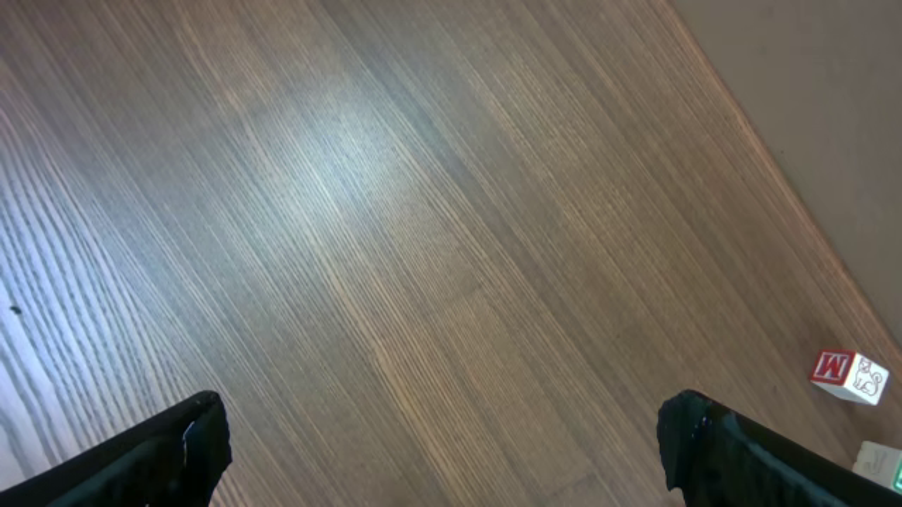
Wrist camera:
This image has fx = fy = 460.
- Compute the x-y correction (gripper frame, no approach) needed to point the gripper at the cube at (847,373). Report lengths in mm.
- Right 306 mm and down 164 mm.
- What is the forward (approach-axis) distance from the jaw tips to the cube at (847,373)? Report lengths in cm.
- 20.3 cm.
